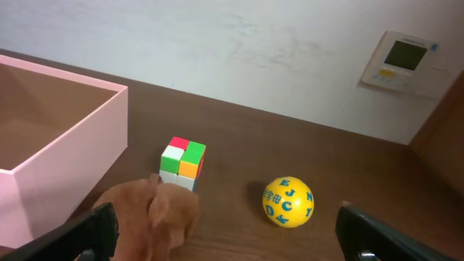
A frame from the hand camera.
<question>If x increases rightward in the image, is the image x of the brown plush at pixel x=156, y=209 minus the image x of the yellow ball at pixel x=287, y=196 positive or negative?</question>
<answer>negative</answer>
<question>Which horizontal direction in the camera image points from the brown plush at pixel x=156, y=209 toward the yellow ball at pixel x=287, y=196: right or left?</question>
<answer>right</answer>
